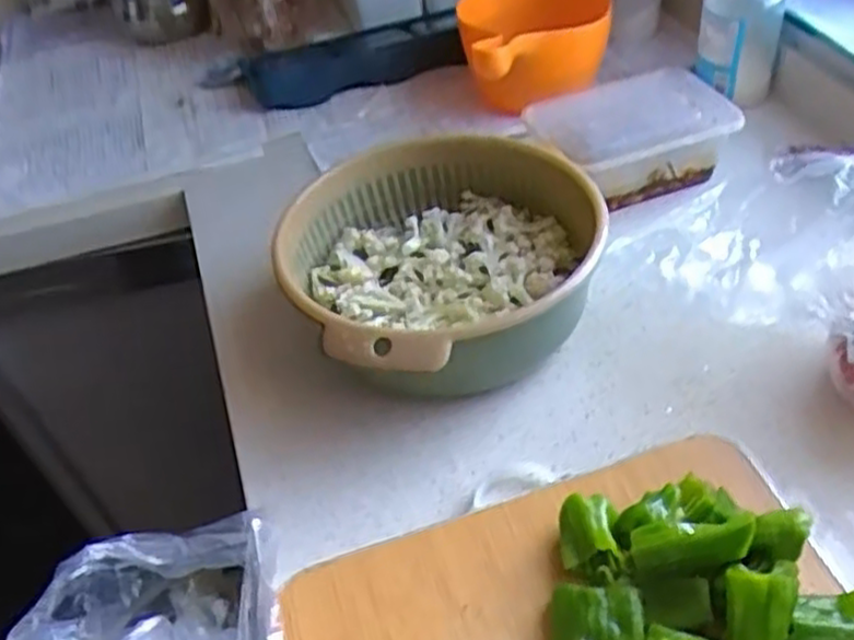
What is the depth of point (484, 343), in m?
0.56
